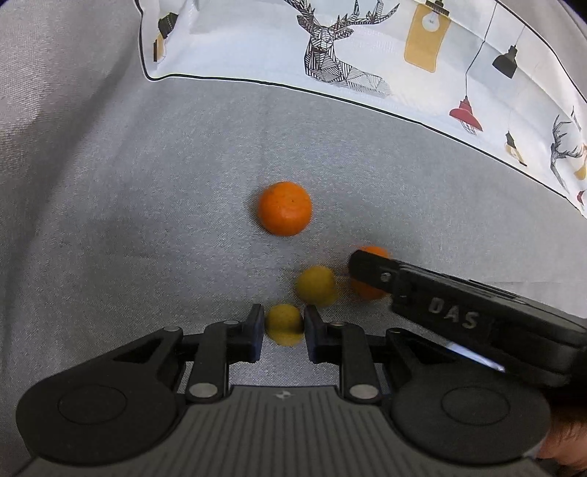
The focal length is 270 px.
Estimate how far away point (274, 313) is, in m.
0.136
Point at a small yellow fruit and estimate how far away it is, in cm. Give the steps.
Pixel: (283, 324)
Edges: (284, 303), (284, 346)
Span in pixels = 346 − 303 = 43 px
Physical span ≈ 2.3 cm
Depth = focal length × physical span ÷ span in pixels = 270 × 2.3 ÷ 43 = 14.4 cm
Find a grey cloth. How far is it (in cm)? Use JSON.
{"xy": [147, 220], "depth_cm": 18.8}
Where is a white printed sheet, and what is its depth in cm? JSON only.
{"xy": [367, 44], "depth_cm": 30.4}
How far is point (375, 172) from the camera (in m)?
0.253
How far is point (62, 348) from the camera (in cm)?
13.7
